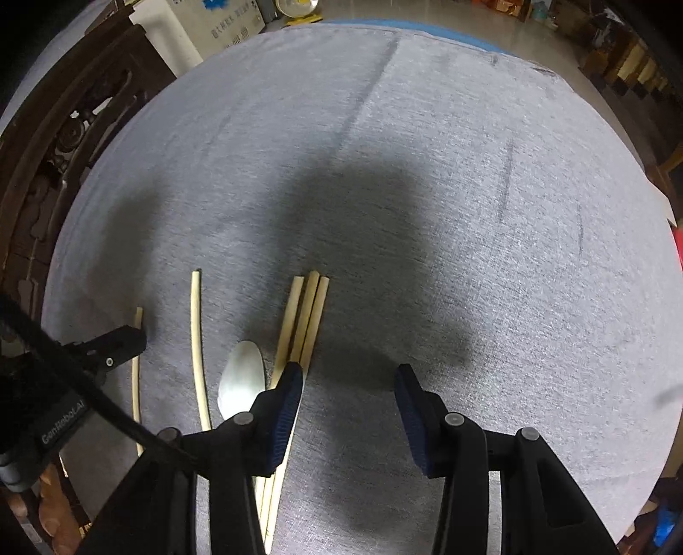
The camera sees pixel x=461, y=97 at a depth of 150 mm.
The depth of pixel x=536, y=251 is 128 mm.
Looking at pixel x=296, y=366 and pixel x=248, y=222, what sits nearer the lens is pixel x=296, y=366.
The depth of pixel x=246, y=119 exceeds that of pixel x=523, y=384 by 49 mm.
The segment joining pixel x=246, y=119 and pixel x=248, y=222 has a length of 105 mm.
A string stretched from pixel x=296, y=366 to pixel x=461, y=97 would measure 230 mm.
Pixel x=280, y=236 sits 145 mm from the camera.
